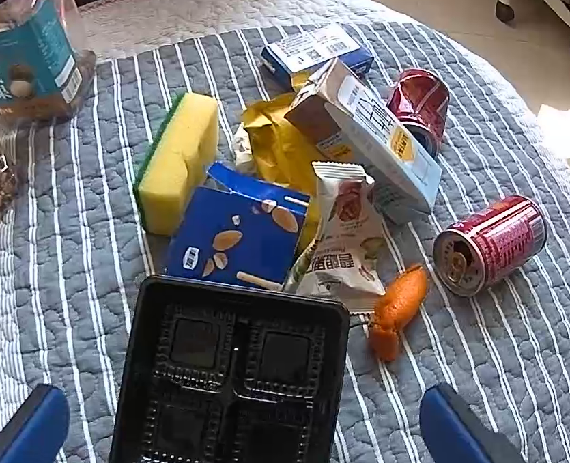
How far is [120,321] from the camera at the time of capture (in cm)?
25.3

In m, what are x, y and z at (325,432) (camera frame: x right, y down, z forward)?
(0.023, 0.103, 0.199)

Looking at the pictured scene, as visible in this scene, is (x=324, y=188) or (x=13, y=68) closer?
(x=324, y=188)

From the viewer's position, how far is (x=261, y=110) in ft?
0.89

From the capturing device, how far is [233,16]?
16.27 inches

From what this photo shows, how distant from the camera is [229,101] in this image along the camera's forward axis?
36.0 centimetres

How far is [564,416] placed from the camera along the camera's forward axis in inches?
9.80

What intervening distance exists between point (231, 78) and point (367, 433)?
315 mm

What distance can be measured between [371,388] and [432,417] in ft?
0.51

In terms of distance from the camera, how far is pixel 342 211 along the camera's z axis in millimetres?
254

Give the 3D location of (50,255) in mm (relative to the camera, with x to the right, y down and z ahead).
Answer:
(-170, 14, 271)

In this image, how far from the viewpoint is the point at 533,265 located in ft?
1.01

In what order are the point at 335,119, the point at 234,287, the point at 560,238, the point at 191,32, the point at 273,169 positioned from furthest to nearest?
the point at 191,32
the point at 560,238
the point at 273,169
the point at 335,119
the point at 234,287

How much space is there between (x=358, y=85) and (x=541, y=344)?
236mm

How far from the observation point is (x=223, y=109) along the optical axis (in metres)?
0.36

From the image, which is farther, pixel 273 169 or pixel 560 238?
pixel 560 238

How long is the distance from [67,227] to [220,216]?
4.97 inches

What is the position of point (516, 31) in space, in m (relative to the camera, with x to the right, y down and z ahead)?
(0.727, -0.630, 1.054)

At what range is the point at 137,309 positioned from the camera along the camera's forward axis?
21.5 cm

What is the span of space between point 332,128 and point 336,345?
0.435ft

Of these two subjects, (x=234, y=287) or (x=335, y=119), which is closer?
(x=234, y=287)

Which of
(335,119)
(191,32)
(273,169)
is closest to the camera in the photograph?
(335,119)

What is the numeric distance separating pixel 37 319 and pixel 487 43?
3.874 ft
